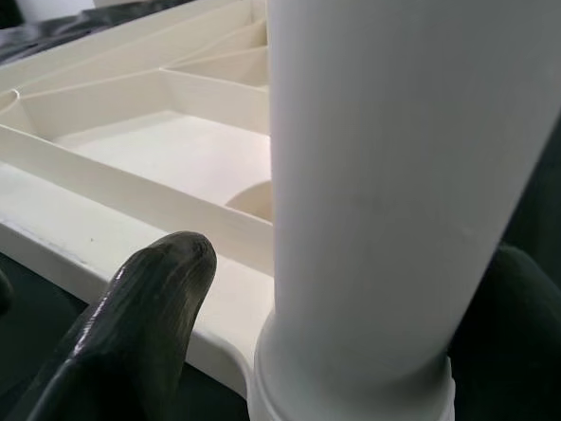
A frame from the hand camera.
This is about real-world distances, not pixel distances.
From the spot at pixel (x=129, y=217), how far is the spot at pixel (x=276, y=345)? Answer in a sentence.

They're about 119 mm apart.

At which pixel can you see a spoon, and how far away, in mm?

I don't see the spoon anywhere in the frame.

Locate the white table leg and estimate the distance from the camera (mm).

(x=393, y=170), 49 mm

